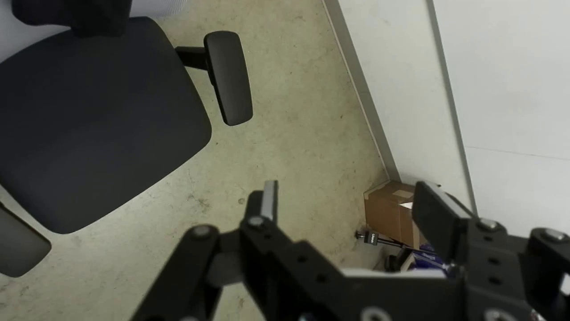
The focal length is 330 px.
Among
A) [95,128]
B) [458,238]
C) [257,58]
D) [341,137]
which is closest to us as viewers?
[458,238]

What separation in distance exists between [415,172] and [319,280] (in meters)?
2.279

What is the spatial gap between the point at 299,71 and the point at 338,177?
0.739m

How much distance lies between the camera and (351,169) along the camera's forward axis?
2195mm

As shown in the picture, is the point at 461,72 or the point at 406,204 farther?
the point at 406,204

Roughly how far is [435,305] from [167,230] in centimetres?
147.5

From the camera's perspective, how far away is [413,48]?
1629 mm

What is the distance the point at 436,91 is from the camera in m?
1.689

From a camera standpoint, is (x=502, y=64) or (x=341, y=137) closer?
(x=502, y=64)

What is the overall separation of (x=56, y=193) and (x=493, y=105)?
66.35 inches

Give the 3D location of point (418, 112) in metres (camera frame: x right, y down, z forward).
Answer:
(0.749, -0.281, 1.861)

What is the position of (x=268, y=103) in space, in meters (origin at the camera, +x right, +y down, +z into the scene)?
(-0.093, -0.302, 1.680)

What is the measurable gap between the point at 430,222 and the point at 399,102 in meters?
1.896

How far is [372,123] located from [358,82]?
31.0 cm

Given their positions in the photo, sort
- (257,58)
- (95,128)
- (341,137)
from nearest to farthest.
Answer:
(95,128) → (257,58) → (341,137)

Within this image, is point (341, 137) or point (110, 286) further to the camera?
point (341, 137)

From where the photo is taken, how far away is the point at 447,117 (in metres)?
1.743

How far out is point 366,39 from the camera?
70.87 inches

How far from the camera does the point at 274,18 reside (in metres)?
1.621

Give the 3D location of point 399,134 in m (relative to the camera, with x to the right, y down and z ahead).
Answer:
(0.719, -0.173, 2.081)

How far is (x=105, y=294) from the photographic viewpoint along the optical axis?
1299 mm

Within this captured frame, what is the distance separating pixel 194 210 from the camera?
1.496 meters

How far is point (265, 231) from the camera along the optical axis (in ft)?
0.377
